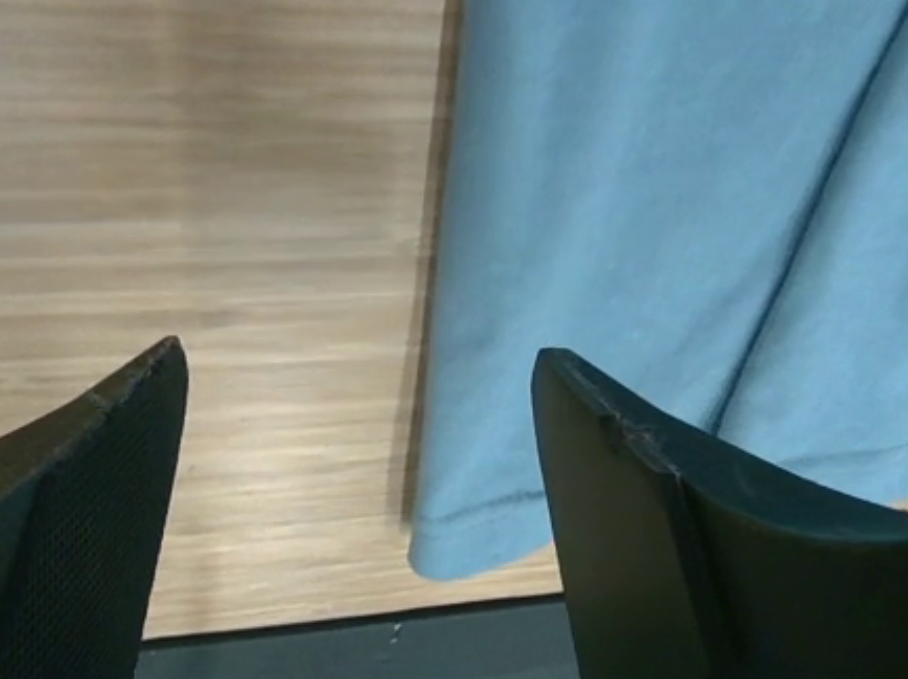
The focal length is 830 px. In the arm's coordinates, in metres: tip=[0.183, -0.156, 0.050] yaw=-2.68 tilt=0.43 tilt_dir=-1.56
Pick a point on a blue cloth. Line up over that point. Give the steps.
Blue cloth: at (751, 170)
Spot straight below the gripper: (328, 255)
Error right in the image ≈ 0.102 m
Error up in the image ≈ 0.015 m
Image right, in the arm's axes = (cos(yaw), sin(yaw)) = (cos(-2.68), sin(-2.68)) = (-0.895, -0.445)
Image up, in the arm's axes = (-sin(yaw), cos(yaw)) = (0.445, -0.895)
Move = error right · image right + error up · image up = 0.102 · (-0.895, -0.445) + 0.015 · (0.445, -0.895) = (-0.085, -0.059) m
New position = tip + move = (0.183, -0.156) + (-0.085, -0.059) = (0.098, -0.215) m
Length of the move = √((-0.085)² + (-0.059)²) = 0.103 m
Lined up before the move (within 0.02 m)? 0.103 ≥ 0.02, so no
